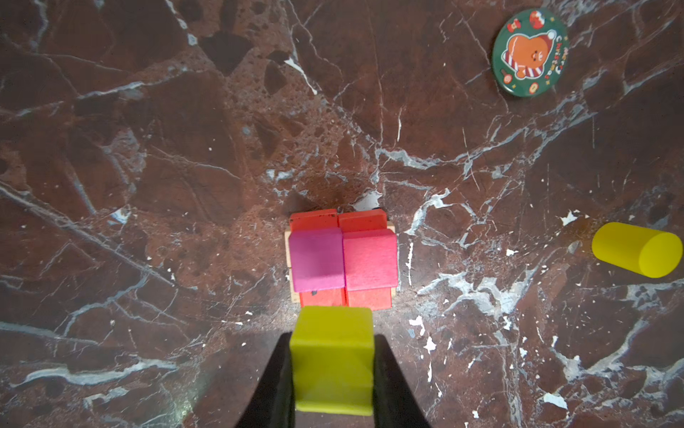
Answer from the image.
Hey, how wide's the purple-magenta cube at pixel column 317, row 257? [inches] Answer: The true width of the purple-magenta cube at pixel column 317, row 257 is 1 inch.
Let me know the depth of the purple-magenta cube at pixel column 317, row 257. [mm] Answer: Measured from the camera, the purple-magenta cube at pixel column 317, row 257 is 135 millimetres away.
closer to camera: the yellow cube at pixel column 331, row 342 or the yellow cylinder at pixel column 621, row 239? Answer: Of the yellow cube at pixel column 331, row 342 and the yellow cylinder at pixel column 621, row 239, the shallower in depth is the yellow cube.
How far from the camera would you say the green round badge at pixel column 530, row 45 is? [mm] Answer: The green round badge at pixel column 530, row 45 has a depth from the camera of 153 millimetres.
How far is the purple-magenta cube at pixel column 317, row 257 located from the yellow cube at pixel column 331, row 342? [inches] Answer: The distance separating the purple-magenta cube at pixel column 317, row 257 and the yellow cube at pixel column 331, row 342 is roughly 2 inches.
